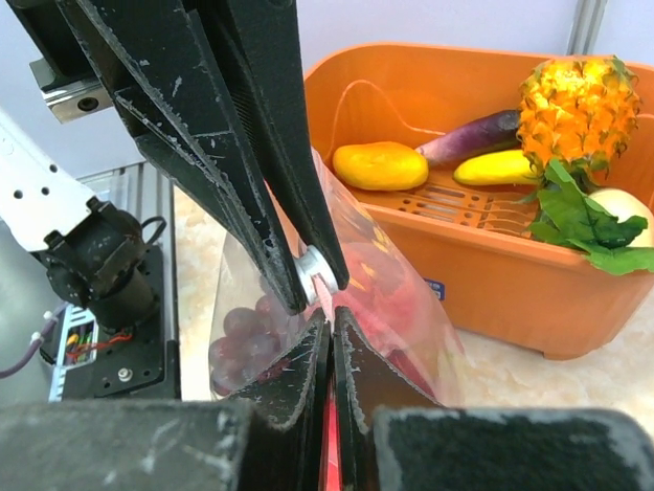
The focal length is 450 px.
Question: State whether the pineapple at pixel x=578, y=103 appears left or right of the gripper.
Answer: right

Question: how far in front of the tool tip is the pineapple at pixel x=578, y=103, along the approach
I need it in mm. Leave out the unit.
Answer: 254

